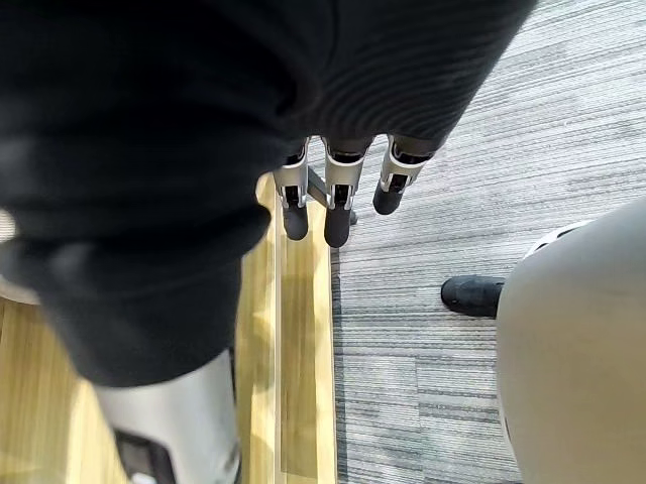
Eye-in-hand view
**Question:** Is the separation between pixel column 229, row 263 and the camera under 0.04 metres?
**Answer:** nope

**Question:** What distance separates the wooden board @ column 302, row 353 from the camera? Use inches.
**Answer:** ~19.9 inches

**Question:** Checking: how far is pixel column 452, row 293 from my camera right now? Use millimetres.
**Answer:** ~500 millimetres

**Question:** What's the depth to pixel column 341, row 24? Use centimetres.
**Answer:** ~4.5 centimetres

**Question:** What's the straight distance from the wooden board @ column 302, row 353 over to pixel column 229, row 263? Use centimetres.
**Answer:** ~47.7 centimetres

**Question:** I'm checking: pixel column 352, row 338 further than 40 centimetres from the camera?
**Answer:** yep

